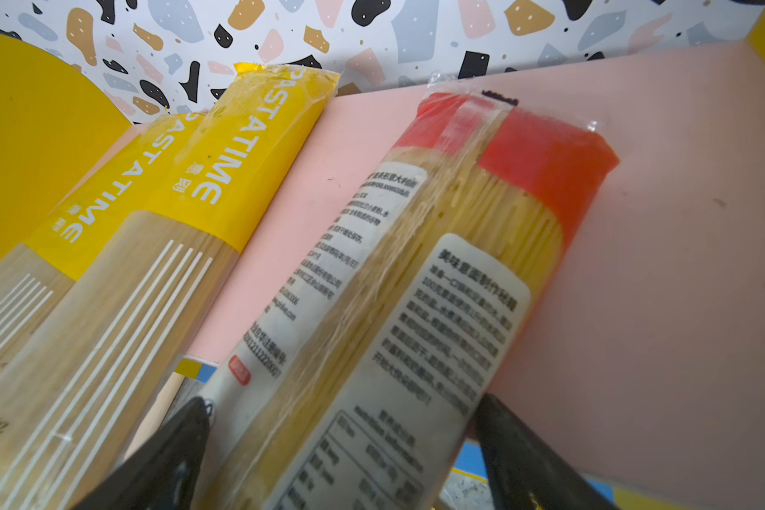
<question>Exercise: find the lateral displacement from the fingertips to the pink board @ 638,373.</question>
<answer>right by 9.4 cm</answer>
